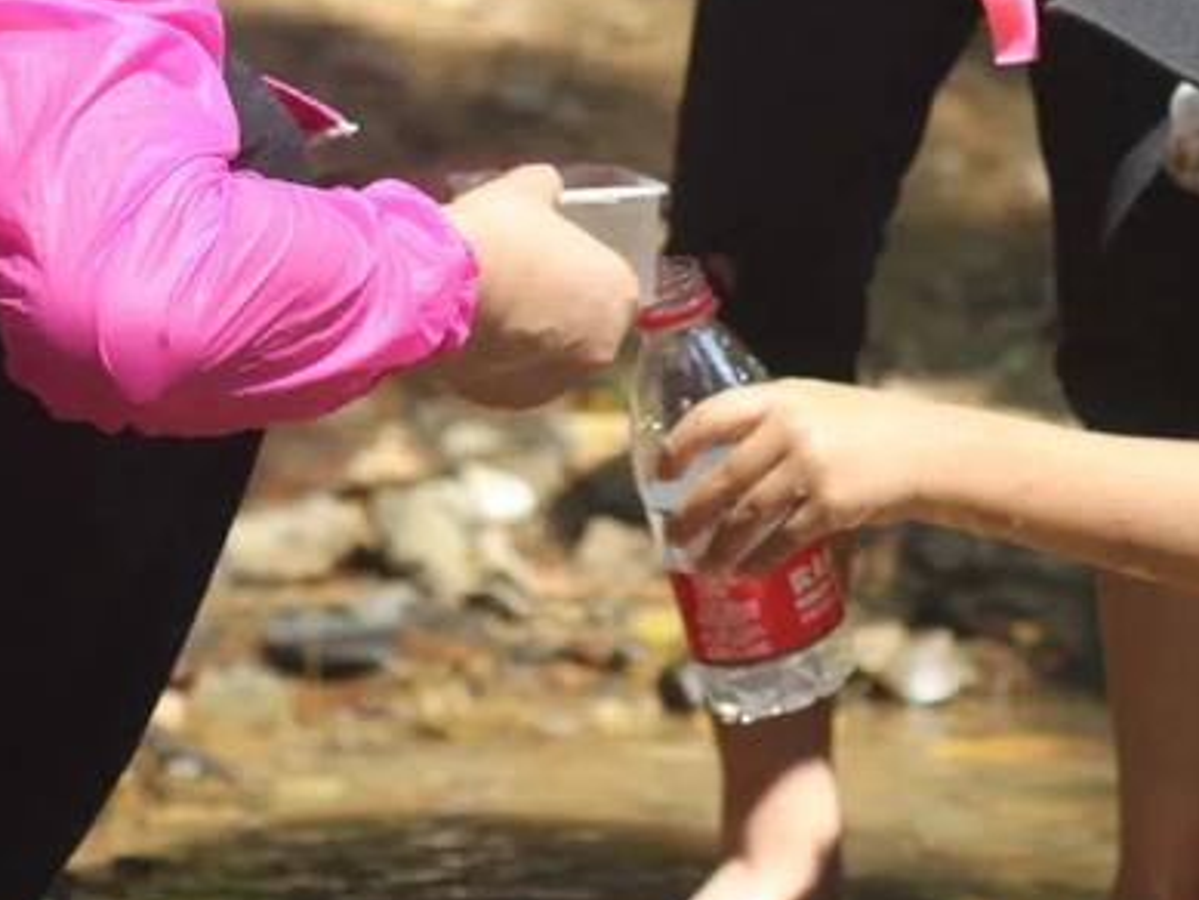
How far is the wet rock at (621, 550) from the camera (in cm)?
462.1
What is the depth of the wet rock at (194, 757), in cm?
407.4
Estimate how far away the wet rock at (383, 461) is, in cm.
486.3
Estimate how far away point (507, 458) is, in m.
4.906
